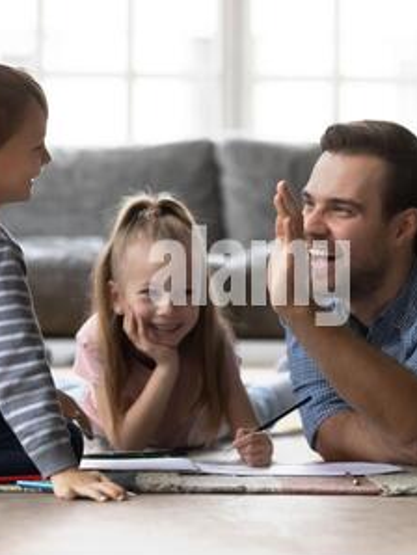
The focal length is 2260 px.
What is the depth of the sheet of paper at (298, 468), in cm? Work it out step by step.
Edges: (195, 468), (403, 471)
True size ≈ 30.6 cm
Size in the image = √((403 - 195)² + (471 - 468)²) = 208 px
Depth = focal length × true size / size in the image = 2260 × 30.6 / 208 = 332.5 cm
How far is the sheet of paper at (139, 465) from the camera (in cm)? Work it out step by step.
Edges: (81, 462), (196, 465)
True size ≈ 17.1 cm
Size in the image = √((196 - 81)² + (465 - 462)²) = 115 px
Depth = focal length × true size / size in the image = 2260 × 17.1 / 115 = 336.1 cm
